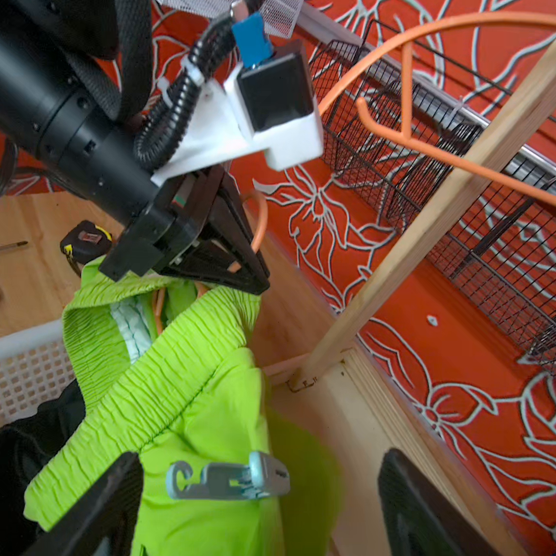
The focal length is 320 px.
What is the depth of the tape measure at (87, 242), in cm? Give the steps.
True size ≈ 7.6 cm
Edge pixels: (68, 259), (103, 229)
Apparent size = √((103 − 68)² + (259 − 229)²) = 46 px
Depth = focal length × true size ÷ apparent size = 320 × 7.6 ÷ 46 = 52.9 cm
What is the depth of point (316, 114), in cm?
15.7
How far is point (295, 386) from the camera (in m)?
0.526
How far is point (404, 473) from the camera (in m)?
0.082
